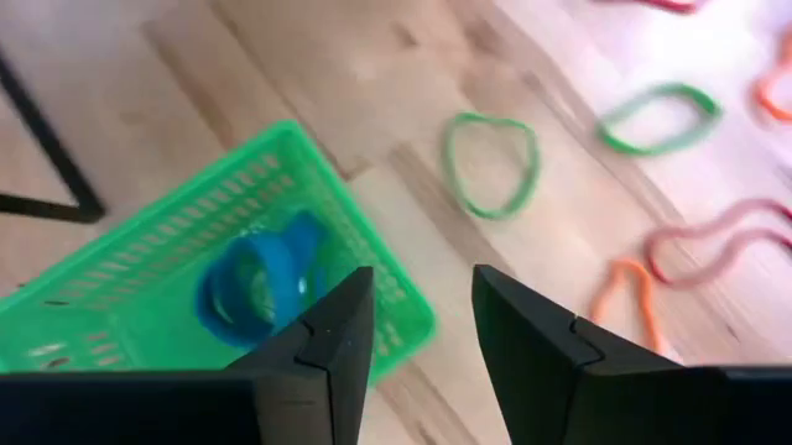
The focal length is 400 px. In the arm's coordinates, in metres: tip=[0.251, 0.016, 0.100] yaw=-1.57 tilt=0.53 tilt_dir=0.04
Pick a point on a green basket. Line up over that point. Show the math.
Green basket: at (103, 317)
Where the gripper would land: (423, 292)
Error right in the image ~ -0.162 m
Error up in the image ~ -0.014 m
Image right, in the arm's axes = (cos(yaw), sin(yaw)) = (cos(-1.57), sin(-1.57)) = (0.001, -1.000)
Image up, in the arm's axes = (-sin(yaw), cos(yaw)) = (1.000, 0.001)
Move = error right * image right + error up * image up = -0.162 * (0.001, -1.000) + (-0.014) * (1.000, 0.001) = (-0.014, 0.162) m
New position = tip + move = (0.251, 0.016) + (-0.014, 0.162) = (0.237, 0.178) m
Length of the move = sqrt((-0.014)**2 + 0.162**2) = 0.163 m
Already lined up (within 0.02 m)? 0.163 >= 0.02, so no
